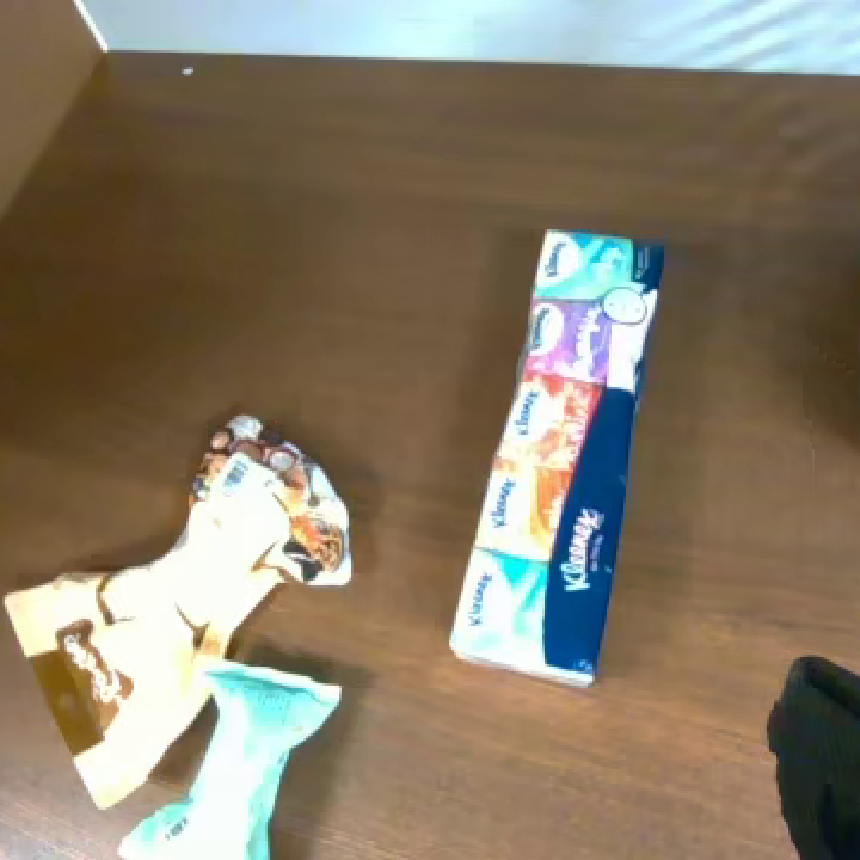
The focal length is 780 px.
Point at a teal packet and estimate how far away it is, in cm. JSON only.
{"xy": [278, 705], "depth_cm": 42.9}
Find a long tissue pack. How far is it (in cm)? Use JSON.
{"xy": [531, 612], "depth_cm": 39.4}
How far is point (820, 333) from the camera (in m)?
0.49
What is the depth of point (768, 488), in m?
0.45
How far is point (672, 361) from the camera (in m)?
0.50
